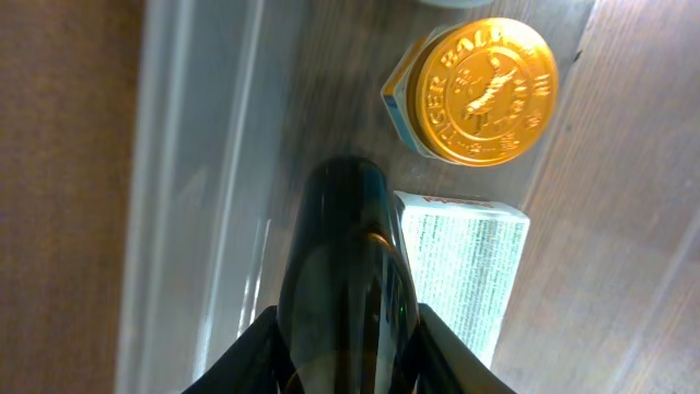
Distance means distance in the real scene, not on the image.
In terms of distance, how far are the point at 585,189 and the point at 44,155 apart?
0.785ft

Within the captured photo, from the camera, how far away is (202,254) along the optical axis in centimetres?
16.3

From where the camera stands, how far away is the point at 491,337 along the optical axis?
0.145 metres

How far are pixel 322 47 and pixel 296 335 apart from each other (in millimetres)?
112

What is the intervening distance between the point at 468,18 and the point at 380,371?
0.438 ft

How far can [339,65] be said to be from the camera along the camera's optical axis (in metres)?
0.144

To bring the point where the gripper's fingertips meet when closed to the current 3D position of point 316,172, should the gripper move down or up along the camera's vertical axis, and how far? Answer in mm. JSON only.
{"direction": "up", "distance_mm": 44}

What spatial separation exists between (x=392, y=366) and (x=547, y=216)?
0.128 metres

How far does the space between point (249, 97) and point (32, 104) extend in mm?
89

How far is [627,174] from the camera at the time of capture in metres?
0.161

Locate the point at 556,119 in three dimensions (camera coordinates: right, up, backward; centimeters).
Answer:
(8.9, 3.4, -15.2)

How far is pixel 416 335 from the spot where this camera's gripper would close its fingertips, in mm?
22

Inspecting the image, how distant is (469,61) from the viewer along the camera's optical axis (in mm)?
90

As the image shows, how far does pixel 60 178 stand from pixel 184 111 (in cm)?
6.4

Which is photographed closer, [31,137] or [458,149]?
[458,149]

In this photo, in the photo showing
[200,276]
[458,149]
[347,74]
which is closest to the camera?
[458,149]

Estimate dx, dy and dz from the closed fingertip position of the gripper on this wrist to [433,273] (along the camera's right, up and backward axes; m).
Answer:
(0.033, 0.005, -0.042)

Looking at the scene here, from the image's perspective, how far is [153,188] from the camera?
154 mm

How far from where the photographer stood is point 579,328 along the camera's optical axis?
182 millimetres

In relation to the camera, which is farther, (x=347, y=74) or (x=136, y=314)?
(x=136, y=314)

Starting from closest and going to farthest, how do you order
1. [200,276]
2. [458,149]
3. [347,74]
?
[458,149] → [347,74] → [200,276]

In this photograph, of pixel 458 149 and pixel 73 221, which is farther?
pixel 73 221

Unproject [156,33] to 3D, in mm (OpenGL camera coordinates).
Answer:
(-76, 65, -138)

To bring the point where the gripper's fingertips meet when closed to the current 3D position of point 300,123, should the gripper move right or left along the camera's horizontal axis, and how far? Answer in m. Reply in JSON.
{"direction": "left", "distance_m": 0.020}

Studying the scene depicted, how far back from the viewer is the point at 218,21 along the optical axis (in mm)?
138

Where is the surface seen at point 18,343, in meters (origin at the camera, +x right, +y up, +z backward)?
(-0.164, -0.071, -0.174)

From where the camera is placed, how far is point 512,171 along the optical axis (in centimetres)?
15.8
